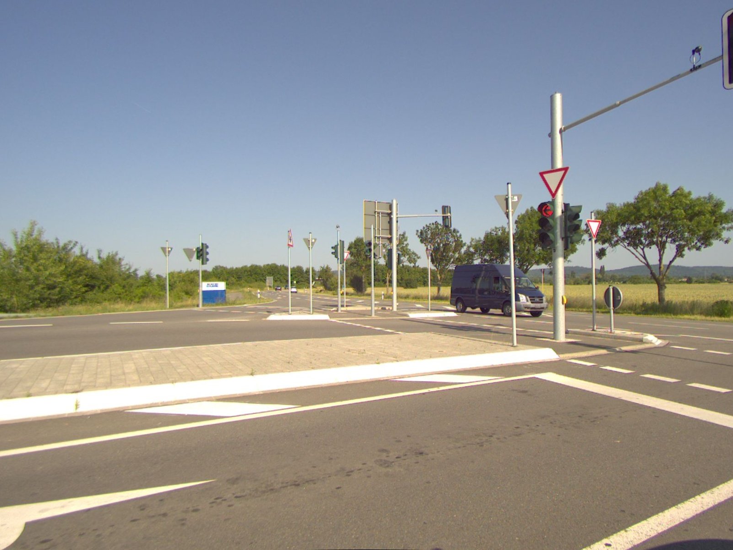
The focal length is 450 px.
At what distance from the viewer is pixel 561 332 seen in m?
11.9

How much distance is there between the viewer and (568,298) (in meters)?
40.5

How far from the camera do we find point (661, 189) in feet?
107

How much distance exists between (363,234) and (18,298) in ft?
67.9

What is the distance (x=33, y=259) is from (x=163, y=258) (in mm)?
12865

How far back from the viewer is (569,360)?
26.6 ft

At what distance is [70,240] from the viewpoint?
34.3 m

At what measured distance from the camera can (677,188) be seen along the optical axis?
106 ft

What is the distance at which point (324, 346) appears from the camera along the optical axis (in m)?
8.58

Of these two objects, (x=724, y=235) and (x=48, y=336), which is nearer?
(x=48, y=336)

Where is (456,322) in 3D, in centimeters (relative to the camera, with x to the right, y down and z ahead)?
(313, 159, 1568)

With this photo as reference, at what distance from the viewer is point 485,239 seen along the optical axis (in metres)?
49.3

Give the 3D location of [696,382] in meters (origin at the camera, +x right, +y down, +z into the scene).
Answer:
(4.78, 1.49, 6.49)

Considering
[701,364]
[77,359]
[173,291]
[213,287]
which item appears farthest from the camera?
[173,291]

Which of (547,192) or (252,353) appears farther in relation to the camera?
(547,192)

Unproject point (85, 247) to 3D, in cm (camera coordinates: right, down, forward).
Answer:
(-2629, -249, 4240)

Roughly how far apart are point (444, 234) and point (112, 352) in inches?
2112

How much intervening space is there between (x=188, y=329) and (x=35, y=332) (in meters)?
3.40

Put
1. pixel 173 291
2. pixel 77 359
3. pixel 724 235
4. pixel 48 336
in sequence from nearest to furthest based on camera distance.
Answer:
pixel 77 359
pixel 48 336
pixel 724 235
pixel 173 291

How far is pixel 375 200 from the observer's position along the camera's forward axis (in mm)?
25636

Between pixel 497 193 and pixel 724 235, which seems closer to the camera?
pixel 497 193

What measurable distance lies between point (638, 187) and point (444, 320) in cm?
2595

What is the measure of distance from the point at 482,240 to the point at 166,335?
141ft
